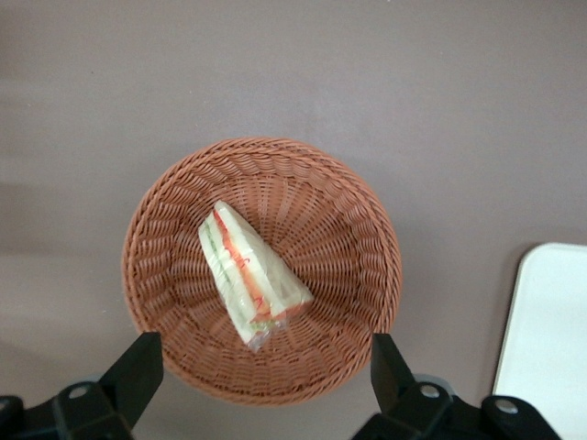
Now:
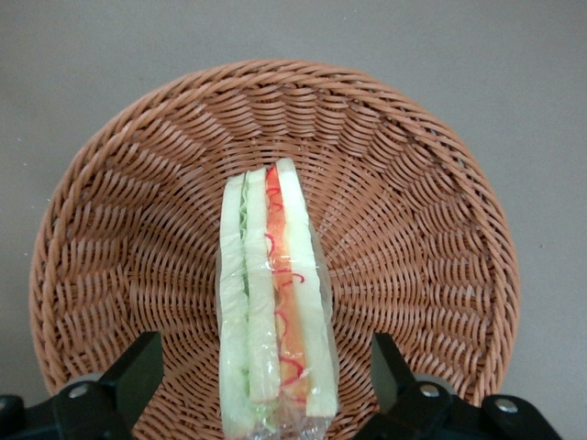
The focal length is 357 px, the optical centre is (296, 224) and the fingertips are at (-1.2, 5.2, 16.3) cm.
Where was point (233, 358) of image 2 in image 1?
[233, 312]
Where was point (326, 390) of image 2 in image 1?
[276, 301]
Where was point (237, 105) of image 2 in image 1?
[194, 181]
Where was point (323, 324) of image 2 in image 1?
[264, 275]
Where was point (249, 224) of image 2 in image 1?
[216, 247]
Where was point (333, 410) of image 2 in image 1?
[282, 308]
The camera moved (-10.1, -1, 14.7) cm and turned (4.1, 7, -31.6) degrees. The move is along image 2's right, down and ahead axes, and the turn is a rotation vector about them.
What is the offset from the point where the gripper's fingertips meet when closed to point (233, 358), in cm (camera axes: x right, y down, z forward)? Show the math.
In image 1: (233, 312)
Lens distortion: small
Without the rotation = (233, 312) rotated by (-4.1, -7, 31.6) degrees = (141, 281)
Disparity in x = 141 - 233 = -92 px
Pixels from centre = 141 - 296 = -155 px
Depth = (focal length × move right - pixels from centre × move ahead) / disparity = (357 × (-10.1) - (-155) × 14.7) / (-92) = (-3605.7 - (-2278.5)) / (-92) = -1327.2 / (-92) = 14.4 cm
Right of the camera = (x - centre x) × depth / focal length = (233 - 296) × 14.4 / 357 = -2.5 cm
Down from the camera = (y - centre y) × depth / focal length = (358 - 224) × 14.4 / 357 = 5.4 cm
Offset = (right, down, depth) - fingertips = (-2.5, 5.4, 14.4) - (-1.2, 5.2, 16.3) = (-1.3, 0.2, -1.9) cm
Would the fingertips close on that exact spot? yes
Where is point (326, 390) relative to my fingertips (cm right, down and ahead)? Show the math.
In image 1: (276, 301)
Lens distortion: small
Without the rotation = (276, 301) rotated by (-4.1, -7, 31.6) degrees = (187, 294)
Disparity in x = 187 - 326 = -139 px
Pixels from centre = 187 - 296 = -109 px
Depth = (focal length × move right - pixels from centre × move ahead) / disparity = (357 × (-10.1) - (-109) × 14.7) / (-139) = (-3605.7 - (-1602.3)) / (-139) = -2003.4 / (-139) = 14.4 cm
Right of the camera = (x - centre x) × depth / focal length = (326 - 296) × 14.4 / 357 = 1.2 cm
Down from the camera = (y - centre y) × depth / focal length = (390 - 224) × 14.4 / 357 = 6.7 cm
Offset = (right, down, depth) - fingertips = (1.2, 6.7, 14.4) - (-1.2, 5.2, 16.3) = (2.4, 1.5, -1.9) cm
Would the fingertips close on that exact spot? maybe
